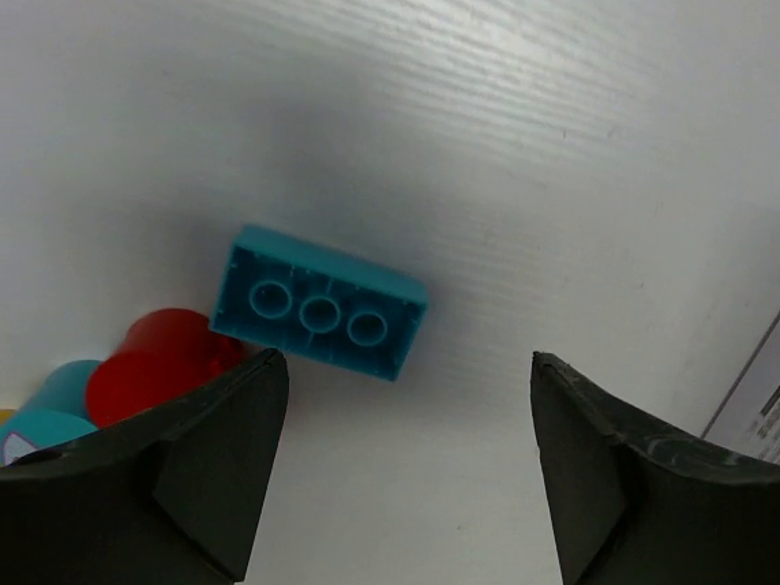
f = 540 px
- Which way does the rounded red brick located at column 150, row 370 travel if it's shoved outward, away from the photo's middle, left or right?
- Left.
- Which gripper side, left or right, should face the rounded red brick located at column 150, row 370 for a sideways push, as the camera sees it?
- Left.
